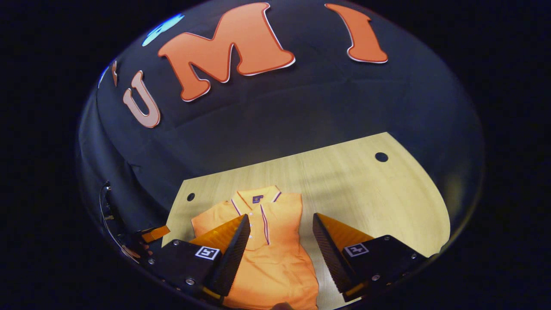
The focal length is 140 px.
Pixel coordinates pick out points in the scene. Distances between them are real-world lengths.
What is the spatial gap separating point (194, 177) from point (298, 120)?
640mm

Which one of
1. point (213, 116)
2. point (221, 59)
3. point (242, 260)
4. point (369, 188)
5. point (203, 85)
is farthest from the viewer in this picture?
point (213, 116)

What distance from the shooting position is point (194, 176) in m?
0.675

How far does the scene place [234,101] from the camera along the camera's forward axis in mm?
361

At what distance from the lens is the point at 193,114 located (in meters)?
0.377

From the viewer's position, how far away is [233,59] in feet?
0.815

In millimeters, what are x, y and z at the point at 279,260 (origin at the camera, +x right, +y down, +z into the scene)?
(8, 287, 256)

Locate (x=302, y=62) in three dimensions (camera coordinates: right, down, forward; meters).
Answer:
(0.069, -0.280, 0.269)

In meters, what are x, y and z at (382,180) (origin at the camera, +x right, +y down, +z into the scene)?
(0.337, 0.080, 0.341)

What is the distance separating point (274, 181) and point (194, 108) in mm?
400

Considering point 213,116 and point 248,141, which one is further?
point 248,141

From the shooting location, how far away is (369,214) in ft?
0.925

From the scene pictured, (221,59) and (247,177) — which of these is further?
(247,177)

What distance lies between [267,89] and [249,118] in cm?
12.2

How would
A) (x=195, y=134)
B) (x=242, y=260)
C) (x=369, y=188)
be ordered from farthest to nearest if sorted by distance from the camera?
(x=195, y=134) → (x=369, y=188) → (x=242, y=260)

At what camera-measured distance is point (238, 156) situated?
56.1 cm

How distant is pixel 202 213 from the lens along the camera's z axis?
44.4cm

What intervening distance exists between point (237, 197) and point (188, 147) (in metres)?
0.317

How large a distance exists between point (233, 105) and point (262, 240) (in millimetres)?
444

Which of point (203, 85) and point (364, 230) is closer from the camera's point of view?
point (364, 230)

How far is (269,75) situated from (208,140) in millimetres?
342

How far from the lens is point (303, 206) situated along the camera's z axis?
37.8cm

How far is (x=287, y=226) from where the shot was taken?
0.334 m
